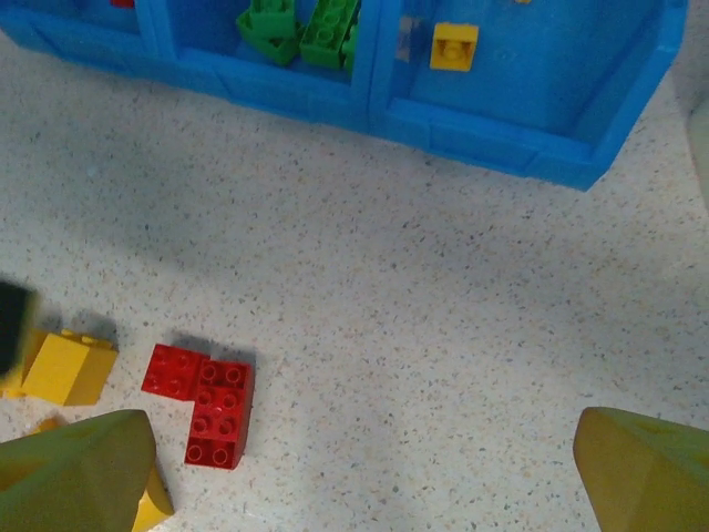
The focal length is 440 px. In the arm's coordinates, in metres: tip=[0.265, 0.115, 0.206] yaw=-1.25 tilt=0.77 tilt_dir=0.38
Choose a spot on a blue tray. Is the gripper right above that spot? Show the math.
Blue tray: at (559, 83)
Going straight down, the gripper lands at: (378, 415)
Error right in the picture ≈ 0.145 m
Error up in the picture ≈ 0.244 m
Picture right, in the arm's axes = (cos(yaw), sin(yaw)) = (cos(-1.25), sin(-1.25)) = (0.315, -0.949)
Picture up, in the arm's axes = (-sin(yaw), cos(yaw)) = (0.949, 0.315)
Move = error right × picture right + error up × picture up = 0.145 × (0.315, -0.949) + 0.244 × (0.949, 0.315) = (0.277, -0.061) m
Goal = tip + move = (0.265, 0.115) + (0.277, -0.061) = (0.542, 0.054) m
Distance to move = √(0.277² + (-0.061)²) = 0.284 m
Lined up (within 0.02 m)? 0.284 ≥ 0.02, so no
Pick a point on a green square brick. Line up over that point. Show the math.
Green square brick: at (271, 21)
Going straight down, the gripper lands at: (378, 415)
Error right in the picture ≈ -0.072 m
Error up in the picture ≈ 0.272 m
Picture right, in the arm's axes = (cos(yaw), sin(yaw)) = (cos(-1.25), sin(-1.25)) = (0.315, -0.949)
Picture up, in the arm's axes = (-sin(yaw), cos(yaw)) = (0.949, 0.315)
Move = error right × picture right + error up × picture up = -0.072 × (0.315, -0.949) + 0.272 × (0.949, 0.315) = (0.235, 0.154) m
Goal = tip + move = (0.265, 0.115) + (0.235, 0.154) = (0.500, 0.269) m
Distance to move = √(0.235² + 0.154²) = 0.281 m
Lined up already (within 0.02 m)? 0.281 ≥ 0.02, so no
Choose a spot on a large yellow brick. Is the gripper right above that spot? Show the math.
Large yellow brick: at (68, 376)
Going straight down, the gripper lands at: (378, 415)
Error right in the picture ≈ -0.194 m
Error up in the picture ≈ 0.023 m
Picture right, in the arm's axes = (cos(yaw), sin(yaw)) = (cos(-1.25), sin(-1.25)) = (0.315, -0.949)
Picture up, in the arm's axes = (-sin(yaw), cos(yaw)) = (0.949, 0.315)
Move = error right × picture right + error up × picture up = -0.194 × (0.315, -0.949) + 0.023 × (0.949, 0.315) = (-0.039, 0.191) m
Goal = tip + move = (0.265, 0.115) + (-0.039, 0.191) = (0.226, 0.306) m
Distance to move = √((-0.039)² + 0.191²) = 0.195 m
Lined up (within 0.02 m)? 0.195 ≥ 0.02, so no
